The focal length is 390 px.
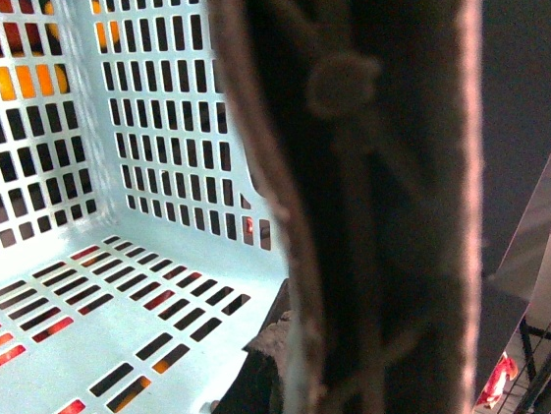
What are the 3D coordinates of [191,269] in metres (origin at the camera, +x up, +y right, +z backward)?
(-0.045, -0.060, -0.278)

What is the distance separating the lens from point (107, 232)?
311 mm

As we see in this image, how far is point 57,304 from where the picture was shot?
0.24 metres

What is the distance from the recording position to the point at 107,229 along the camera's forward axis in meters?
0.31

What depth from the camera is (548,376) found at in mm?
75

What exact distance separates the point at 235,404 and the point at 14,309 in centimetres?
22.5

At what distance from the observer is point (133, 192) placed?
29.4 cm

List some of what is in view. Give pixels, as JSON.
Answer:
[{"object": "slotted basket floor", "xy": [79, 337]}]

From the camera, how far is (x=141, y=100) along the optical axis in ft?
0.85

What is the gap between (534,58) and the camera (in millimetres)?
91

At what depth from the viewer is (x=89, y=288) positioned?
9.88 inches

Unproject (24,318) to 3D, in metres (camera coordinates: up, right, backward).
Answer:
(-0.065, -0.147, -0.225)
